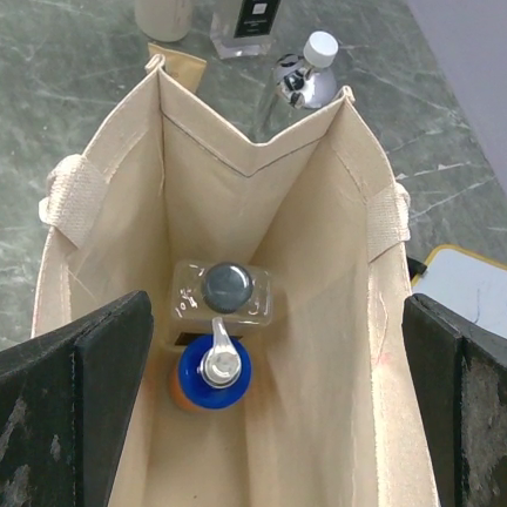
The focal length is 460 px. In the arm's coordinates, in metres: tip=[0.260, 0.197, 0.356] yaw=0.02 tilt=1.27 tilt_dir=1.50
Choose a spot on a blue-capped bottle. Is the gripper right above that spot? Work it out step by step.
Blue-capped bottle: pixel (211, 374)
Where the gripper would land: (211, 362)
Offset right in the picture ~ 0.002 m
Offset up in the picture ~ -0.008 m
Picture right, in the arm's axes = (cos(yaw), sin(yaw)) = (cos(0.02), sin(0.02)) = (1.000, 0.020)
Picture up, in the arm's axes = (-sin(yaw), cos(yaw)) = (-0.020, 1.000)
Move = offset right * picture right + offset up * picture up = 0.002 * (1.000, 0.020) + (-0.008) * (-0.020, 1.000) = (0.002, -0.008) m
Goal = tip + move = (0.260, 0.197) + (0.002, -0.008) = (0.262, 0.189) m
Distance to move = sqrt(0.002**2 + (-0.008)**2) = 0.008 m
Lined up (within 0.02 m)? 0.008 < 0.02, so yes
